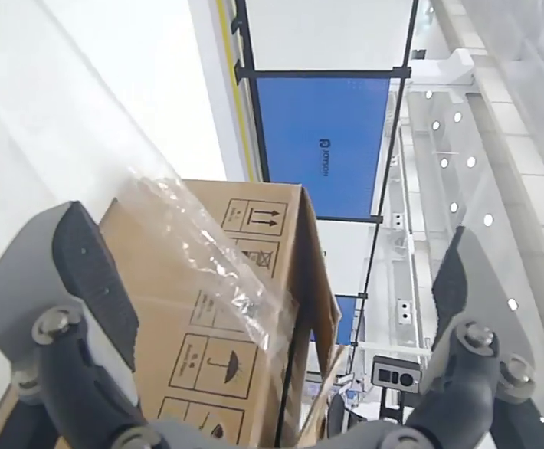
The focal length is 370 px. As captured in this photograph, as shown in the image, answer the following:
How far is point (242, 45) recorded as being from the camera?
2353mm

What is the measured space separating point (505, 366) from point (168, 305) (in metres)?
0.206

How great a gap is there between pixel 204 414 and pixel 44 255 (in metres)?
0.153

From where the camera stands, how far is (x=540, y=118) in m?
7.309

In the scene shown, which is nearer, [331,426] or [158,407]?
[158,407]

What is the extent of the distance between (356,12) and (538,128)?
283.92 inches

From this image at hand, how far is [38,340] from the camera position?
7.2cm

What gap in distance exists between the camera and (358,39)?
219.1 centimetres

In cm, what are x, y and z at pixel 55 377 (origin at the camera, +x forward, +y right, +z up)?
(6.9, -4.1, -2.9)

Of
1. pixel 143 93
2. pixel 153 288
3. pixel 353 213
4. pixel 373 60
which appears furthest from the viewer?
pixel 353 213

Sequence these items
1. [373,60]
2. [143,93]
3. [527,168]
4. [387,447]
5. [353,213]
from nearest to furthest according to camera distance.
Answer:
[387,447]
[143,93]
[373,60]
[353,213]
[527,168]

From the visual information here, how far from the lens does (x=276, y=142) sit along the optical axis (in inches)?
112.63

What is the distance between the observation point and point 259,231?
27.8 centimetres

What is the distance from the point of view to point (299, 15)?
7.068 ft

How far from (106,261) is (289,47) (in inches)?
98.17

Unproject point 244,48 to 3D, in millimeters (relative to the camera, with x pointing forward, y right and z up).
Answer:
(2362, -177, 1162)

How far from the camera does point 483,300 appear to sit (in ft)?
0.297

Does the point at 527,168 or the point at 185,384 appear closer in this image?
the point at 185,384

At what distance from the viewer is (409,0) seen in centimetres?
197.9

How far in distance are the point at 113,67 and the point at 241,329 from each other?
0.793ft

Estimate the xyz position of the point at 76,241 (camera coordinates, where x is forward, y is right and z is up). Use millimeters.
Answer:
(96, -52, -5)

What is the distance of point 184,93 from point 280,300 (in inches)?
12.12
